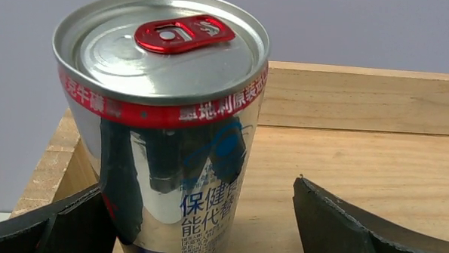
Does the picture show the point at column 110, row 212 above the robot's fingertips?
no
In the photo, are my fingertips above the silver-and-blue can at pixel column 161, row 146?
no
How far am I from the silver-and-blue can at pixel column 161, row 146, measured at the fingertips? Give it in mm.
85
